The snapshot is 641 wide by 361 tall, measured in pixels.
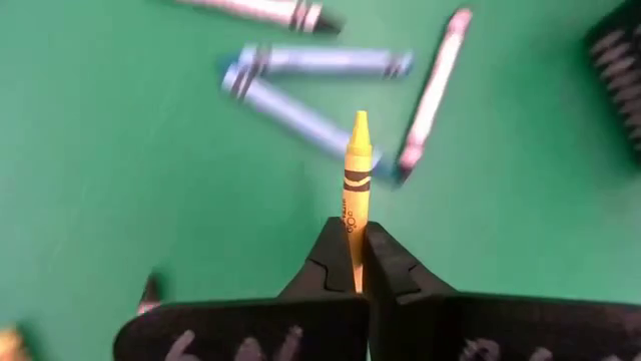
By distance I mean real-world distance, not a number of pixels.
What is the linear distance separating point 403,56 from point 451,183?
0.222 ft

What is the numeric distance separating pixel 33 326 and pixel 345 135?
154 mm

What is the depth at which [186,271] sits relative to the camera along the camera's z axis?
14.3 cm

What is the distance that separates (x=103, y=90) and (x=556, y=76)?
22.2cm

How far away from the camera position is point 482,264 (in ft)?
0.530

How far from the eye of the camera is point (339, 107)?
0.507 ft

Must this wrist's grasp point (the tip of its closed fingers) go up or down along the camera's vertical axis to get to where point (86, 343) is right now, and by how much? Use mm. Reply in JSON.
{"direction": "down", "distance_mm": 50}

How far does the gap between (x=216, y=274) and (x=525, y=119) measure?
0.561 feet

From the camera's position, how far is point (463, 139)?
163 millimetres

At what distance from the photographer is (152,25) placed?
0.145 m

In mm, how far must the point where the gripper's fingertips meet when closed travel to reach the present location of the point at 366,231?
14

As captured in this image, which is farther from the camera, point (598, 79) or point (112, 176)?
point (598, 79)

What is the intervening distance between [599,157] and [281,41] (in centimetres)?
17.5

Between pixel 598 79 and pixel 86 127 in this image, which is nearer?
pixel 86 127

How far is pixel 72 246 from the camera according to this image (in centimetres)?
13.7

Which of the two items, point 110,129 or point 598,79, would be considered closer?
point 110,129

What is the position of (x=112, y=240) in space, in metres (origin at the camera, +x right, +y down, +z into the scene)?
(-0.091, 0.026, 0.140)

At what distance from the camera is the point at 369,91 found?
15.7 cm

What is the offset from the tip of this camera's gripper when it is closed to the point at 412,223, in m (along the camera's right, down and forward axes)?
(0.032, 0.002, 0.049)

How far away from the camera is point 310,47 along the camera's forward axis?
0.508ft

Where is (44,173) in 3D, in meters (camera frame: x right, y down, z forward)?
(-0.119, -0.003, 0.137)

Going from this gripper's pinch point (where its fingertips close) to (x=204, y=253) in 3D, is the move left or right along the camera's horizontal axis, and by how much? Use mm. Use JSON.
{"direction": "left", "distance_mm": 63}

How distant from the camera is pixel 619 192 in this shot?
0.560ft

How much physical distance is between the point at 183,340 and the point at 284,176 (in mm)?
114

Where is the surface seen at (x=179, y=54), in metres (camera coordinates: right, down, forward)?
(-0.065, -0.057, 0.146)
